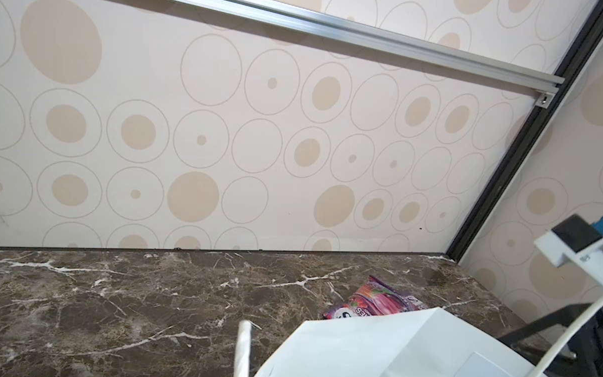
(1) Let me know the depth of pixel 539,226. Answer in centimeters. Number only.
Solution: 90
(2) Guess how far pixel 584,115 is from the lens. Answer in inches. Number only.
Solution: 34
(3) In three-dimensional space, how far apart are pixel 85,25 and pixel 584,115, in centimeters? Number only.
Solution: 99
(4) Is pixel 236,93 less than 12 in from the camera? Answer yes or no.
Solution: no
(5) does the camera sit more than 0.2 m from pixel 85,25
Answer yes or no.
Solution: yes
